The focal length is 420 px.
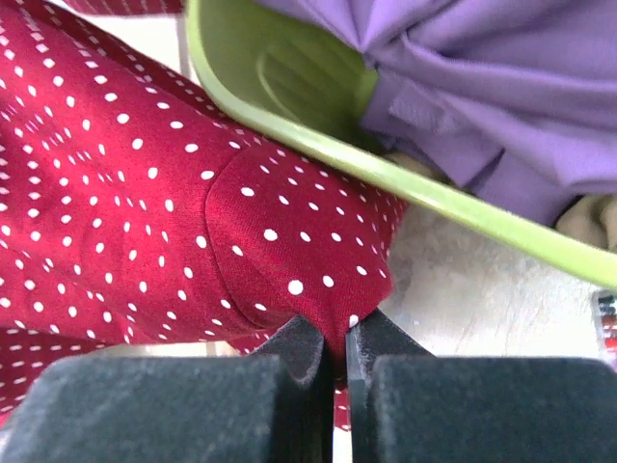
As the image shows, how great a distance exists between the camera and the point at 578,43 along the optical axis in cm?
13.6

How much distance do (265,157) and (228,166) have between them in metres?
0.013

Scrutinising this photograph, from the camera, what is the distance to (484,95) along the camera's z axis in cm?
17.1

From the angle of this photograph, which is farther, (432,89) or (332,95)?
(332,95)

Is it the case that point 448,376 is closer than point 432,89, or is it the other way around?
point 448,376

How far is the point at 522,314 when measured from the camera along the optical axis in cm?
25.6

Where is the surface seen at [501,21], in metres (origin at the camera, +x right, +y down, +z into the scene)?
(0.070, -0.076, 0.145)

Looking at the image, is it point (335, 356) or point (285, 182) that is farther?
point (285, 182)

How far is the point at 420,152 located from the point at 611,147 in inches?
3.80

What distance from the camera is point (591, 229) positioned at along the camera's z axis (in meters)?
0.164

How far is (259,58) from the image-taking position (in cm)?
22.4

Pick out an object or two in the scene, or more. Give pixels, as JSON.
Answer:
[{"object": "green basket", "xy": [469, 210]}, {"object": "skirt", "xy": [121, 193]}]

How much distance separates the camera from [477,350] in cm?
26.8

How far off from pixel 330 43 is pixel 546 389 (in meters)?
0.270

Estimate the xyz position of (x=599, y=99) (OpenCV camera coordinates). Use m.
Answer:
(0.104, -0.047, 0.140)

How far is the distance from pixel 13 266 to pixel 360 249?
14.7 centimetres

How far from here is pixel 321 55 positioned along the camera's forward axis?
0.868ft

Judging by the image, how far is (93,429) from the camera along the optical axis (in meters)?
0.032
